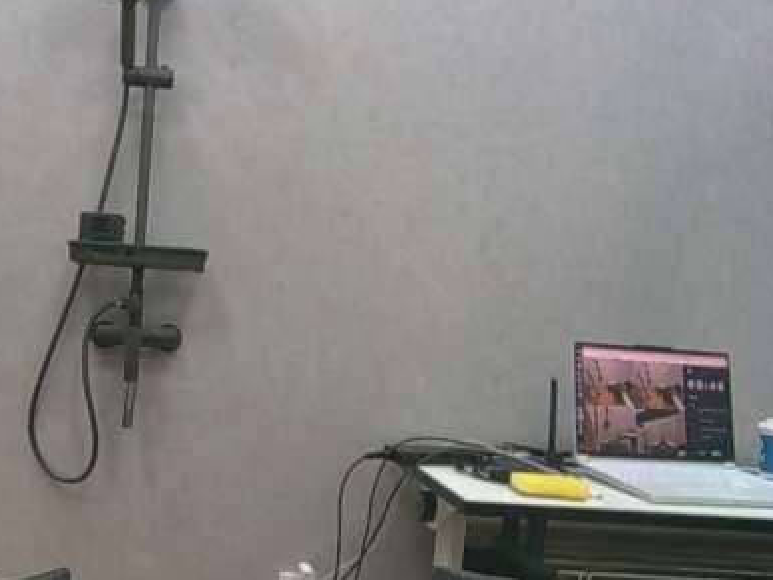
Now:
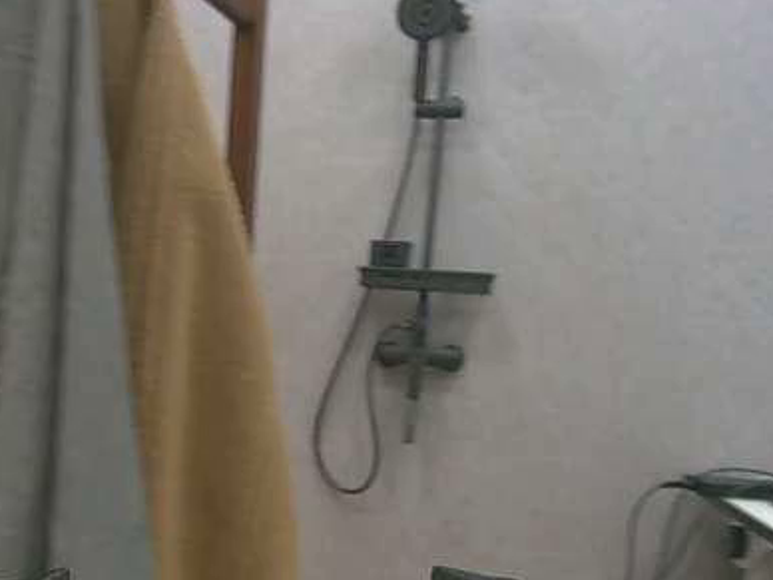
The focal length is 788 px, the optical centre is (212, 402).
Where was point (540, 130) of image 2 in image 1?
[248, 107]
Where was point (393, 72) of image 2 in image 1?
[98, 33]
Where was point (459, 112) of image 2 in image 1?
[169, 82]
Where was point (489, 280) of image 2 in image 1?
[202, 257]
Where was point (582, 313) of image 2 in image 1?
[291, 292]
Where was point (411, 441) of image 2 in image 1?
[130, 425]
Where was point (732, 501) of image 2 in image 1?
[423, 468]
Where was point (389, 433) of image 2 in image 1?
[107, 417]
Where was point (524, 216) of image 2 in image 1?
[235, 193]
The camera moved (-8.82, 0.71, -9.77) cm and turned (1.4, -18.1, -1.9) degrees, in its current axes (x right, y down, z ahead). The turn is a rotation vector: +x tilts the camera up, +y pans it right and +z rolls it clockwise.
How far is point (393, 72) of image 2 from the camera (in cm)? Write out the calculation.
Same point in image 1: (98, 33)
Lens distortion: small
Corrected for the turn = (98, 33) rotated by (-1.4, 18.1, 1.9) degrees = (361, 54)
Parallax in x = 361 - 393 = -32 px
Pixels from centre = 361 - 212 = 149 px
Depth = (focal length * move right - pixels from centre * move ahead) / parallax = (788 * (-8.82) - 149 * (-9.77)) / (-32) = (-6950.16 - (-1455.73)) / (-32) = -5494.43 / (-32) = 171.7 cm
